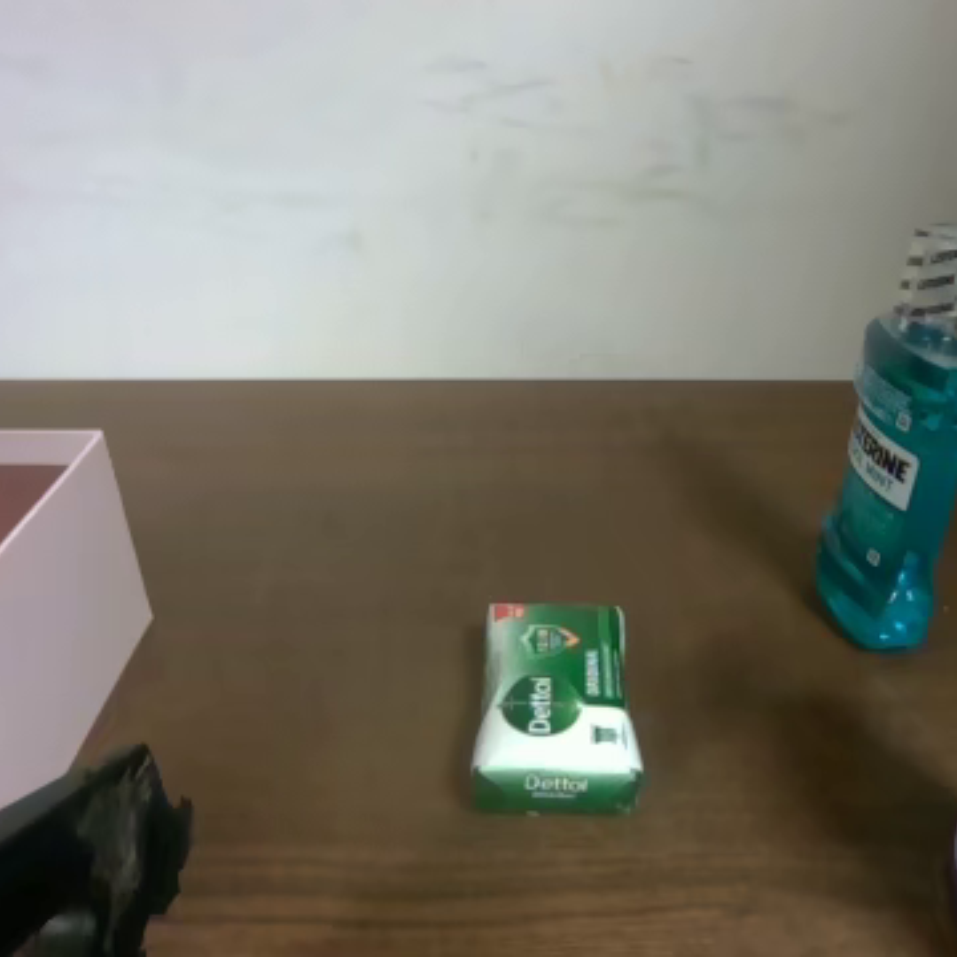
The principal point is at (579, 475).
What is the vector from the point where the gripper's fingertips close together to the teal mouthwash bottle? Camera axes: x right, y down, z forward. Unit: centimetres.
Answer:
13.1, -7.1, 23.5
What would the camera-frame (x right, y down, z forward) coordinates of the green soap packet be, in centimetres, if you shifted the origin to the gripper's fingertips?
Answer:
-0.8, 6.1, 18.9
